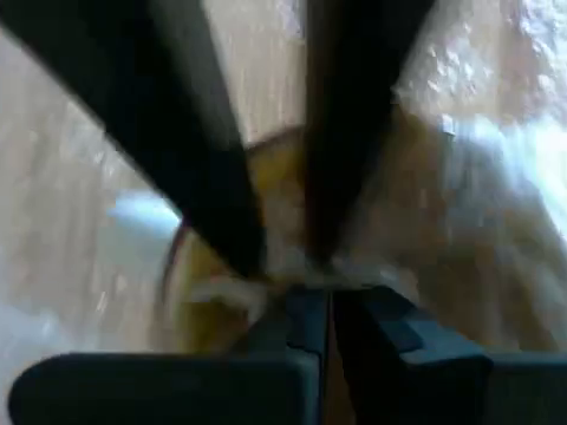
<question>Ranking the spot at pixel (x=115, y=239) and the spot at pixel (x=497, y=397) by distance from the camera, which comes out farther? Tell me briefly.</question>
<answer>The spot at pixel (x=115, y=239) is more distant.</answer>
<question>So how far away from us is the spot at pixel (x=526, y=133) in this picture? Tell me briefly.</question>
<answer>The depth is 14.2 cm.</answer>
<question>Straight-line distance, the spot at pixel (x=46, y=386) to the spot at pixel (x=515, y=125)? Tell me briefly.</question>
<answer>Looks like 16.2 cm.</answer>
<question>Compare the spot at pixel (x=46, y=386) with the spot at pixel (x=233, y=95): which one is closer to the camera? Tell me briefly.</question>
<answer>Going with the spot at pixel (x=46, y=386).</answer>
